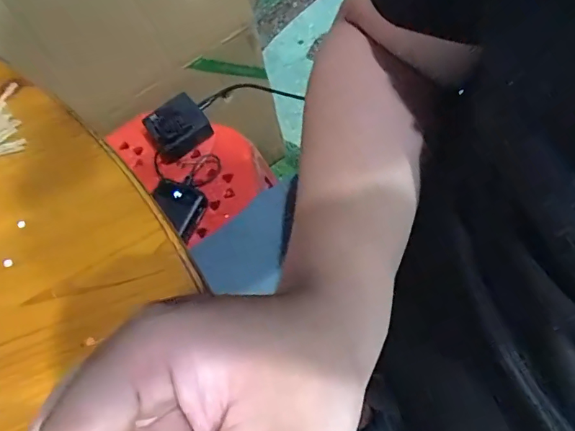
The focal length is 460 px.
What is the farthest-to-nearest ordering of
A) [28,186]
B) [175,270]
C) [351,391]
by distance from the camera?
[28,186] → [175,270] → [351,391]

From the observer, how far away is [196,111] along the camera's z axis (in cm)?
65.4

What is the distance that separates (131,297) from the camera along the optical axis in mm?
297

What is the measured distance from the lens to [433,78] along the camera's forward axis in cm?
29.6

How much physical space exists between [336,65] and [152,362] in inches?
9.36

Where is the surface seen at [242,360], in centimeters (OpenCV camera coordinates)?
(-1.6, 5.0, 16.0)

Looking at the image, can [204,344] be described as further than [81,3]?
No

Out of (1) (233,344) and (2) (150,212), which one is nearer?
(1) (233,344)

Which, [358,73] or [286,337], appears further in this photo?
[358,73]

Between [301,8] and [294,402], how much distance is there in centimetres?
138.0

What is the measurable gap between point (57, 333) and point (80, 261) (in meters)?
0.048

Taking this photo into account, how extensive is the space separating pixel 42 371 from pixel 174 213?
34.1 centimetres

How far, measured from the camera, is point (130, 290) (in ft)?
0.980

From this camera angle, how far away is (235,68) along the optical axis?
0.820 meters

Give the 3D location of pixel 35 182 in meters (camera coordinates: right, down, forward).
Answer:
(-0.184, -0.024, 0.336)

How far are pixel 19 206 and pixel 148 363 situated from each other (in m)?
0.234

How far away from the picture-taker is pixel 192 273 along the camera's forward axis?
304 mm

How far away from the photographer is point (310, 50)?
1.307 metres

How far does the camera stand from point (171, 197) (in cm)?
61.7

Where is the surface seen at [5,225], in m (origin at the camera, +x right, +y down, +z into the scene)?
(-0.199, 0.007, 0.325)

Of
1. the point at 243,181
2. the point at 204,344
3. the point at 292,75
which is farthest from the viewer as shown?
the point at 292,75

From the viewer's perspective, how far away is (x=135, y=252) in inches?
12.17

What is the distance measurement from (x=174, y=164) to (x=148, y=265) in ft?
1.280
